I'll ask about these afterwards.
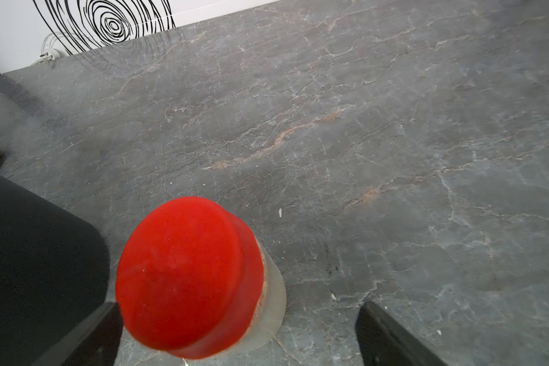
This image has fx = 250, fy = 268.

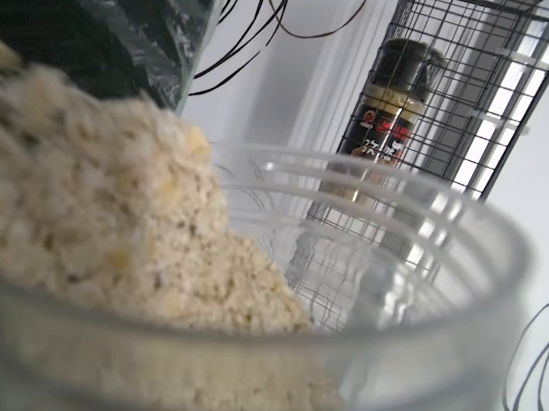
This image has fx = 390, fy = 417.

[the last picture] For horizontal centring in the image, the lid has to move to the left.
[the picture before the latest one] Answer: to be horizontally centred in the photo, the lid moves right.
